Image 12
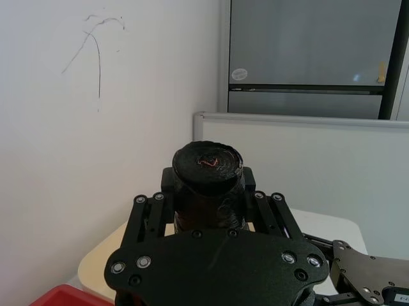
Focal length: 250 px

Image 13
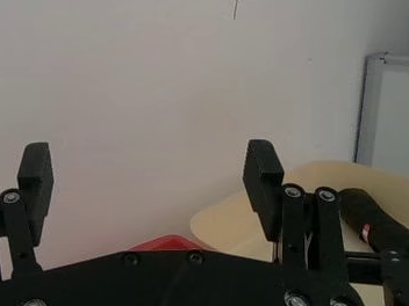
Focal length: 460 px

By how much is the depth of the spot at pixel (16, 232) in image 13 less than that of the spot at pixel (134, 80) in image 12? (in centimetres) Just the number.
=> 41.2
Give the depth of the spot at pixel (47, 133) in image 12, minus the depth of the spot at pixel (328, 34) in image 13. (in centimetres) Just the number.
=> -47.5
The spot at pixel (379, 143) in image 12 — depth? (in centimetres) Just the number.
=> 73.7
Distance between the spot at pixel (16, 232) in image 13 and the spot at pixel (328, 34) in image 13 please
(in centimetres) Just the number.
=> 79.3
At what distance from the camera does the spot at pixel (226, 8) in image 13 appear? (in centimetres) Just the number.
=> 61.8
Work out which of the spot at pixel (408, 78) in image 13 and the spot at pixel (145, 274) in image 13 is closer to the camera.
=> spot at pixel (145, 274) in image 13
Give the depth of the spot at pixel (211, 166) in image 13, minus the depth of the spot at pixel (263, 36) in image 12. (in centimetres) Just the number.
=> -43.2
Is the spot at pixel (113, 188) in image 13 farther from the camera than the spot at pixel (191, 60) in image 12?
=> No
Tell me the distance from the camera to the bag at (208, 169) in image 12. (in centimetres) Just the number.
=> 15.5
